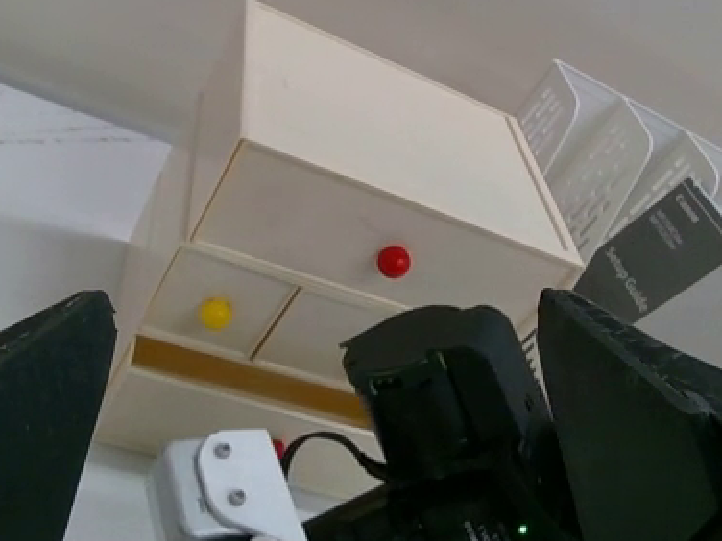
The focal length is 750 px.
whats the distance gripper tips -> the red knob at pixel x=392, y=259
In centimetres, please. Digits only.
28.5
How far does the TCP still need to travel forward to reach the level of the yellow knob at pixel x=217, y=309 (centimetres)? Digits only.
16.1
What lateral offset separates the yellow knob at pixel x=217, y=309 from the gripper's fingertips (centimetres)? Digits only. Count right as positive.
-7.2
